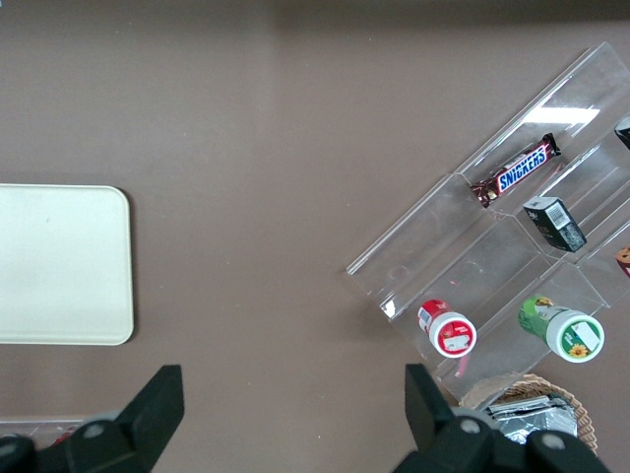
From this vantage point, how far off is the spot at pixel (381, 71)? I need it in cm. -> Approx. 58.8cm
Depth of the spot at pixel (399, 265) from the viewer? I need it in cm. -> Approx. 62.2cm
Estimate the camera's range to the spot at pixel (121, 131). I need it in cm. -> Approx. 60.3cm
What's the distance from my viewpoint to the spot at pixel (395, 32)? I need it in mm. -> Approx. 581mm
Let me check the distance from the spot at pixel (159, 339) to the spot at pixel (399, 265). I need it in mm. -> Approx. 407mm
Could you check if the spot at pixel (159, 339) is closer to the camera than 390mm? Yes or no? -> No
